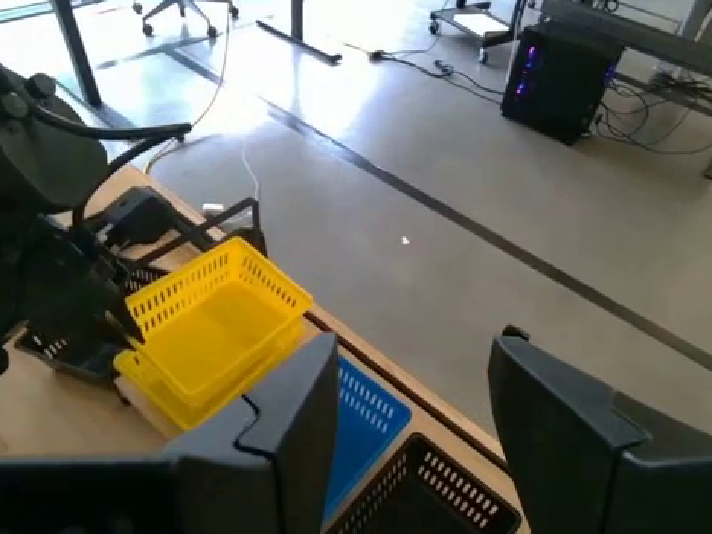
- how far away is the surface at (578, 308) from the camera in this shot
Round it. Reply in plain English.
- Relative to the camera, the surface at (578, 308) sits at a depth of 6 ft.
- how far away is the surface at (2, 22) from the camera in this shot
Round it. Reply in plain English.
- Relative to the camera, the surface at (2, 22) sits at a depth of 11 ft.
- how far away is the surface at (275, 279) from the camera in this shot
Round it. Reply in plain English.
- Relative to the camera, the surface at (275, 279) sits at a depth of 2 ft.
- how far away is the surface at (99, 174) from the camera in this shot
Round it. Reply in plain English.
- Relative to the camera, the surface at (99, 174) sits at a depth of 1 ft.
- how far away is the surface at (657, 234) from the camera in this shot
Round it. Reply in plain English.
- Relative to the camera, the surface at (657, 234) sits at a depth of 8 ft.
- how far away is the surface at (557, 334) from the camera in this shot
Round it. Reply in plain English.
- Relative to the camera, the surface at (557, 334) sits at a depth of 6 ft.
- how far is it the surface at (578, 308) to the surface at (2, 22)
Round it. Reply in plain English.
- The straight-line distance between the surface at (578, 308) and the surface at (2, 22) is 12 ft.
- Distance, the surface at (275, 279) to the surface at (557, 334)? Round it. Reply in plain English.
- The straight-line distance between the surface at (275, 279) and the surface at (557, 334) is 5 ft.
